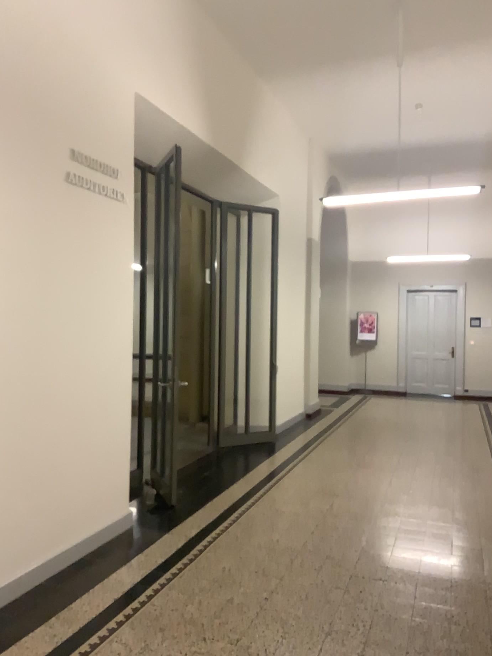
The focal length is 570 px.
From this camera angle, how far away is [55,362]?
361cm

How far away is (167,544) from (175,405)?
1.22 m

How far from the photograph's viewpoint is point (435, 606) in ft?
10.9

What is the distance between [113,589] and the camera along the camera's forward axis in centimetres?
342

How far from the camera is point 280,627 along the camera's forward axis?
301 cm

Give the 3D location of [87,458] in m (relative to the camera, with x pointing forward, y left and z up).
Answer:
(3.98, 1.09, -0.90)

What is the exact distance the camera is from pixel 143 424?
4.66m

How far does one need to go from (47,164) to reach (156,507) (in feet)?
9.15

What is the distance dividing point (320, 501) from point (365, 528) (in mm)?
581

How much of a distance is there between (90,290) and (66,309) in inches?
12.0

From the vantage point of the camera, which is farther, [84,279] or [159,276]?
[159,276]

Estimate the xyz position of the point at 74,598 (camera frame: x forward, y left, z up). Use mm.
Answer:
(3326, 987, -1550)

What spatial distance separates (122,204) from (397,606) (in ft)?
10.7

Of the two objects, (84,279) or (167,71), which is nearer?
(84,279)

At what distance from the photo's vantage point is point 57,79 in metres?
3.56

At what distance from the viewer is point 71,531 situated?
382 cm

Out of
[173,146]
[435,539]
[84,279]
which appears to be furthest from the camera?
[173,146]

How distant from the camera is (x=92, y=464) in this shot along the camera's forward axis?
4050 millimetres

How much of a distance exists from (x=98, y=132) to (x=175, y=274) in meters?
1.31

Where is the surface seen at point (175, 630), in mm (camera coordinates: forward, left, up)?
(2959, 359, -1541)

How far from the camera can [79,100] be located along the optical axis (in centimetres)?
378

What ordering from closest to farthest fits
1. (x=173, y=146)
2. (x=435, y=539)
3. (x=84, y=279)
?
(x=84, y=279)
(x=435, y=539)
(x=173, y=146)
